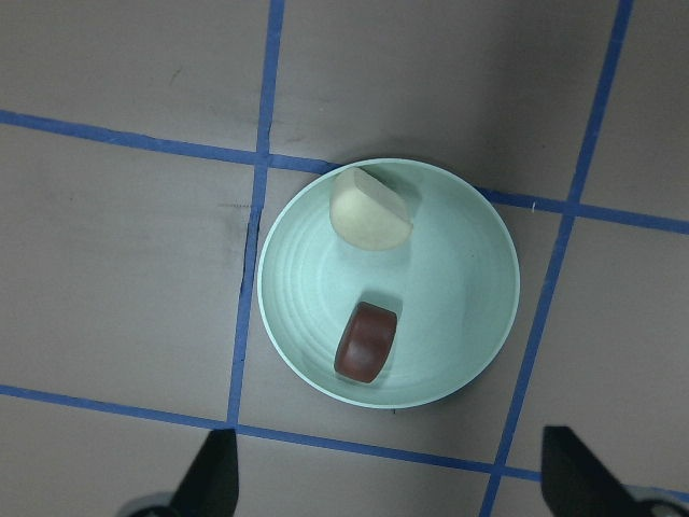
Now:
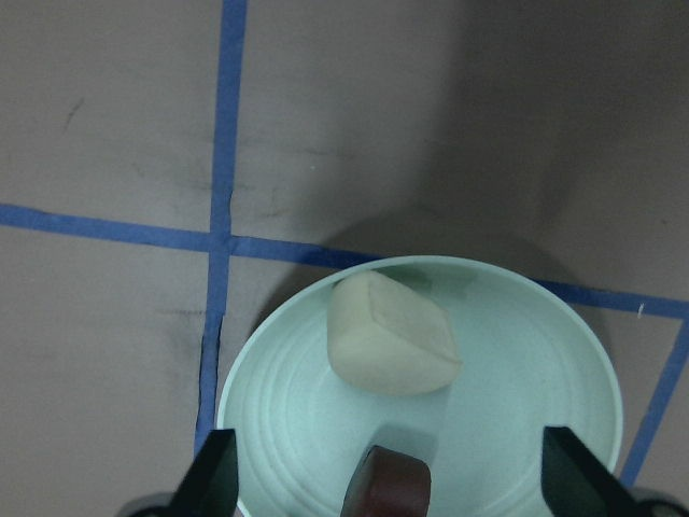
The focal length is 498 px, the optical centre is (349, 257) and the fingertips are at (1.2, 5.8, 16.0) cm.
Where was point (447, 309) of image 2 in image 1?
[406, 200]
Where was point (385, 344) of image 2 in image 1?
[364, 203]
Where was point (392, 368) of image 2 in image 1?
[369, 222]
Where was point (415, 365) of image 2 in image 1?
[383, 221]
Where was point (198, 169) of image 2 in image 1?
[250, 110]
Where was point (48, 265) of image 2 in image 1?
[152, 173]
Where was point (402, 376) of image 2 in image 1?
[375, 229]
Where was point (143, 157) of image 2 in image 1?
[217, 103]
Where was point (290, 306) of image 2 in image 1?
[306, 192]
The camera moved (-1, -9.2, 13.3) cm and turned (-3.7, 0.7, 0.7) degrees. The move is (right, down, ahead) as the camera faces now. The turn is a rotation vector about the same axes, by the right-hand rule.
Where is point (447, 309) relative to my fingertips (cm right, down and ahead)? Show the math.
Same point in image 1: (406, 200)
Lens distortion: small
Without the rotation = (406, 200) rotated by (3.7, -0.7, -0.7) degrees = (399, 167)
Shift in y = 167 - 309 = -142 px
Pixels from centre = 167 - 257 = -90 px
Depth = (focal length * move down - pixels from centre * move ahead) / shift = (498 * (-9.2) - (-90) * 13.3) / (-142) = (-4581.6 - (-1197)) / (-142) = -3384.6 / (-142) = 23.8 cm
Right of the camera = (x - centre x) * depth / focal length = (447 - 349) * 23.8 / 498 = 4.7 cm
Down from the camera = (y - centre y) * depth / focal length = (309 - 257) * 23.8 / 498 = 2.5 cm
Offset = (right, down, depth) - fingertips = (4.7, 2.5, 23.8) - (1.2, 5.8, 16.0) = (3.5, -3.3, 7.8) cm
Between the fingers? no
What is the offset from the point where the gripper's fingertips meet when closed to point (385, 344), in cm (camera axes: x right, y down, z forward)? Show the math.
Same point in image 1: (364, 203)
Lens distortion: small
Without the rotation = (364, 203) rotated by (3.7, -0.7, -0.7) degrees = (357, 170)
Shift in y = 170 - 344 = -174 px
Pixels from centre = 170 - 257 = -87 px
Depth = (focal length * move down - pixels from centre * move ahead) / shift = (498 * (-9.2) - (-87) * 13.3) / (-174) = (-4581.6 - (-1157.1)) / (-174) = -3424.5 / (-174) = 19.7 cm
Right of the camera = (x - centre x) * depth / focal length = (385 - 349) * 19.7 / 498 = 1.4 cm
Down from the camera = (y - centre y) * depth / focal length = (344 - 257) * 19.7 / 498 = 3.4 cm
Offset = (right, down, depth) - fingertips = (1.4, 3.4, 19.7) - (1.2, 5.8, 16.0) = (0.2, -2.4, 3.7) cm
Between the fingers? no
